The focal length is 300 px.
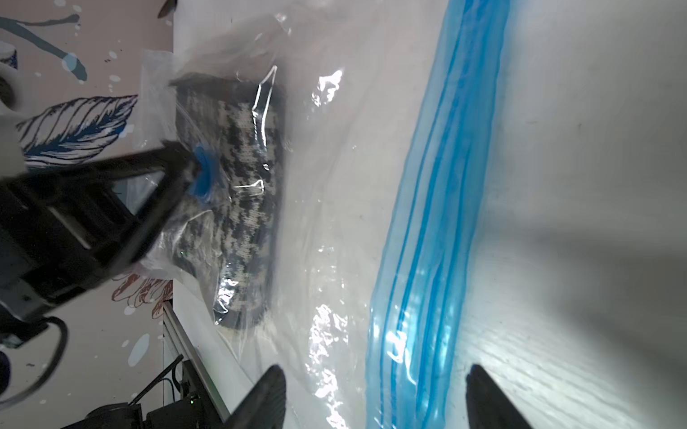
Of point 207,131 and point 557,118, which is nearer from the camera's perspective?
point 557,118

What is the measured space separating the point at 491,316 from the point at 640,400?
1.93 inches

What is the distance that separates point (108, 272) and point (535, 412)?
21.2 centimetres

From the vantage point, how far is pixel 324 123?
20.1 centimetres

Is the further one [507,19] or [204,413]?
[204,413]

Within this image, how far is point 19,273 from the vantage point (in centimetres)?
15.4

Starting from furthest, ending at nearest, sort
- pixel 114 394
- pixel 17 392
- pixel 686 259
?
pixel 114 394 → pixel 17 392 → pixel 686 259

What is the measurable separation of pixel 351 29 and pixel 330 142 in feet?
0.210

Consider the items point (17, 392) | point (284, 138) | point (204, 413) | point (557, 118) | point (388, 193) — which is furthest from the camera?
point (17, 392)

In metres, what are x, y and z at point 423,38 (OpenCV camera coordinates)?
(0.039, -0.078, 0.140)

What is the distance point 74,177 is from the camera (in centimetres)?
17.0

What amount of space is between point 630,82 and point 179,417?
0.542 m

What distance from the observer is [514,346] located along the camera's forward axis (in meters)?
0.117

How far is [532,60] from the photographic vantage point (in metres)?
0.105

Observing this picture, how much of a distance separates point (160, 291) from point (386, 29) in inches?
28.22

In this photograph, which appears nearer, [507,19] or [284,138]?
[507,19]

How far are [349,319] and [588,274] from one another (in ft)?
0.413

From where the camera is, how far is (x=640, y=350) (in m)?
0.087

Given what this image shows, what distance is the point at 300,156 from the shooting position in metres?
0.223

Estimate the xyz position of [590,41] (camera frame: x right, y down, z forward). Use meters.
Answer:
(0.082, -0.053, 0.092)

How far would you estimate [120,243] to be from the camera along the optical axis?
0.174 meters

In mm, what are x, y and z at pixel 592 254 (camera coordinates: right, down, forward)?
(85, 13, 96)

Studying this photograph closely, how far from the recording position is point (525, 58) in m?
0.107
